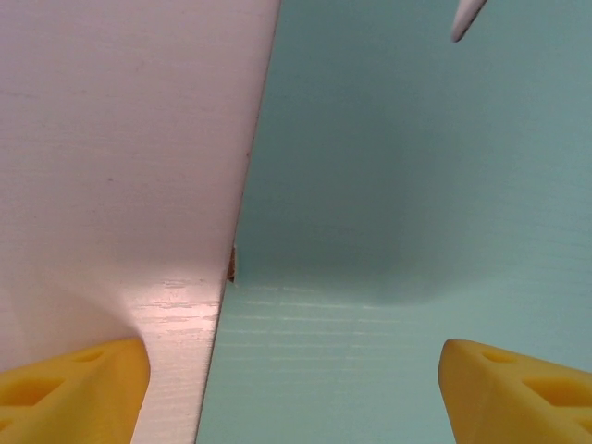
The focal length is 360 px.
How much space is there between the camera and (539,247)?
121 millimetres

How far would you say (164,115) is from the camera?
73 millimetres

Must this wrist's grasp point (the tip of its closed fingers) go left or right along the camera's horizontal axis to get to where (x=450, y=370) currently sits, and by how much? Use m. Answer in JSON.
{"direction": "right", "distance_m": 0.037}

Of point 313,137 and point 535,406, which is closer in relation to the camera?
point 535,406

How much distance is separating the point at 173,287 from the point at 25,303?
0.031 metres

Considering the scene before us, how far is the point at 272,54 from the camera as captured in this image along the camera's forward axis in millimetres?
74

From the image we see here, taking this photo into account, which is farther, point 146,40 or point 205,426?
point 205,426

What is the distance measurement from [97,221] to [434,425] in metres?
0.141

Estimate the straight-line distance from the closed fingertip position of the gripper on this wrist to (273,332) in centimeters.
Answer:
1.2

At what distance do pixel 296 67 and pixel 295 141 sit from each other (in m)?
0.015

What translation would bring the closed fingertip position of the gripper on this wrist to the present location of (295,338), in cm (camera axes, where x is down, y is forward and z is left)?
(-0.1, 1.2, 0.1)

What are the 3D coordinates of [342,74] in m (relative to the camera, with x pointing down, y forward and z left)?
(-0.033, 0.080, -0.011)

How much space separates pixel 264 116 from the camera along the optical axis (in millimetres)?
79

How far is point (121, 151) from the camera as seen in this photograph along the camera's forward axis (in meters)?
0.073

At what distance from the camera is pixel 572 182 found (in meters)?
0.114

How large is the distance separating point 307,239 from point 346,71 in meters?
0.041

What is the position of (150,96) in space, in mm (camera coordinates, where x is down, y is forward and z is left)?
(-25, 71, 28)

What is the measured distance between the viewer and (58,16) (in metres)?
0.062

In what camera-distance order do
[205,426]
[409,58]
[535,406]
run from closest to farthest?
1. [535,406]
2. [409,58]
3. [205,426]

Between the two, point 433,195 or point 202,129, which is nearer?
point 202,129

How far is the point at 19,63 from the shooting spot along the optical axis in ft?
0.207

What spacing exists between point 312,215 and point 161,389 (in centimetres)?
6.3

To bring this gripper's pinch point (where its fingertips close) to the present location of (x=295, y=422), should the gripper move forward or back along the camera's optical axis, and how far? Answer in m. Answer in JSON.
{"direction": "forward", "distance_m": 0.024}

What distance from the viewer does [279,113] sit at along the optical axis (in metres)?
0.079

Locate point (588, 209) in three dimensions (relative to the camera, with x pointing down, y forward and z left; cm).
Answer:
(-0.4, 12.1, -10.0)

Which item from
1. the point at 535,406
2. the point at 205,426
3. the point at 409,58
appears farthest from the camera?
the point at 205,426

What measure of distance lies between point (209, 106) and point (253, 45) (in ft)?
0.050
